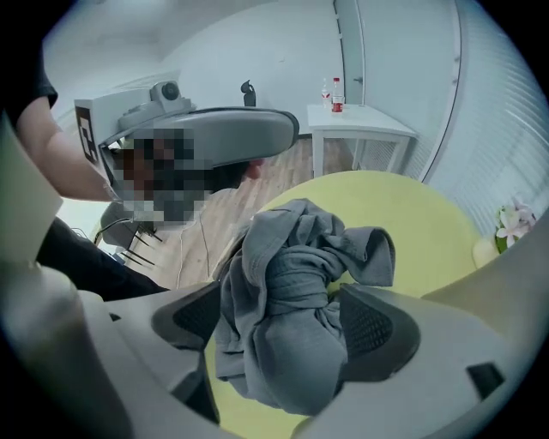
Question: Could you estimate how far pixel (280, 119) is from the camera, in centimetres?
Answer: 8.4 cm

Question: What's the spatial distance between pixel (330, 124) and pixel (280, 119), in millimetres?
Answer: 684 mm

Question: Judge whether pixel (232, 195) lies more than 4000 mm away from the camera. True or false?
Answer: False

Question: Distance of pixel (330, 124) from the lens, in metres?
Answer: 0.551 m

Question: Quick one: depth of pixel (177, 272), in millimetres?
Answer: 1142 mm

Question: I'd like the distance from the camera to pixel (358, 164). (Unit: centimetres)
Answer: 153.2 cm

